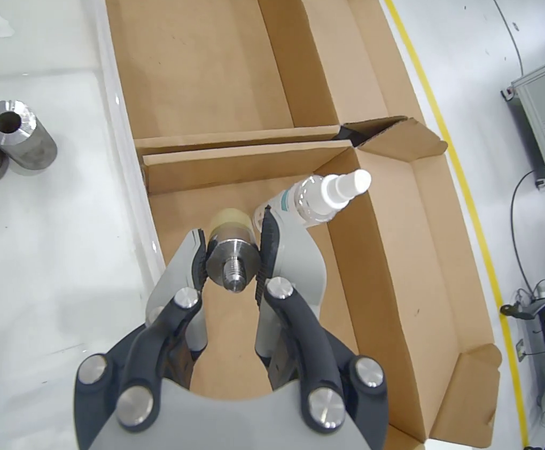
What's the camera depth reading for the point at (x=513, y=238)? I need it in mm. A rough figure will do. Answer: 1898
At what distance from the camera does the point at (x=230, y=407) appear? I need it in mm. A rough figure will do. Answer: 56
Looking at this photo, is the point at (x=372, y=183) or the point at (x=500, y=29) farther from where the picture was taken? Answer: point at (x=500, y=29)
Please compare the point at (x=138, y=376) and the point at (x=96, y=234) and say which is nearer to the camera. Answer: point at (x=138, y=376)
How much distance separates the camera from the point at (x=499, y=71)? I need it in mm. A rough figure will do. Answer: 2379
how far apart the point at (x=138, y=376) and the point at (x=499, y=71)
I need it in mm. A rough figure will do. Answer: 3458
